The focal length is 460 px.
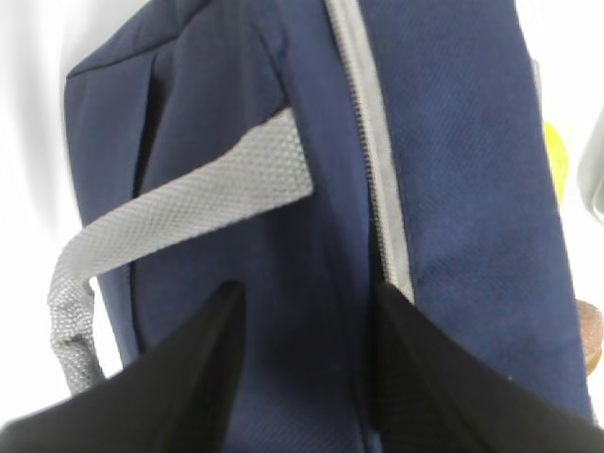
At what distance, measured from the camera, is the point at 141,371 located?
0.074 meters

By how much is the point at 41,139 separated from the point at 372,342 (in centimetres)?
24.1

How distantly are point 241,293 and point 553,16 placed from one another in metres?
0.439

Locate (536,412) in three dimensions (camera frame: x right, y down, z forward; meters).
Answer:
(0.033, 0.028, 0.065)

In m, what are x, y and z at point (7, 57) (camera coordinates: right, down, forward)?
(-0.164, -0.086, 0.261)

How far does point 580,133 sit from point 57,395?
47.6 centimetres

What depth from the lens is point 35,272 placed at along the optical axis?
271 millimetres

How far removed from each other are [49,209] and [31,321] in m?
0.065

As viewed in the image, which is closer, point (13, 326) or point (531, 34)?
point (13, 326)

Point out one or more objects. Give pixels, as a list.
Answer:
- zipper (373, 142)
- grey strap (189, 211)

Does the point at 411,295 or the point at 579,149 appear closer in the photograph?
the point at 411,295

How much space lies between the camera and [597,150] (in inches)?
17.78

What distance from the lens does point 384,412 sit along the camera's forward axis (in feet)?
0.338

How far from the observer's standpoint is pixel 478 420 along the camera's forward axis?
62 mm

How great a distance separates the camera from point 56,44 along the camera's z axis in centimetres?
27.1

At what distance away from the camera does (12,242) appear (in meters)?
0.266

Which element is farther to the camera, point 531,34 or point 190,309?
point 531,34

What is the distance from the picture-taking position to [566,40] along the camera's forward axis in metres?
0.429
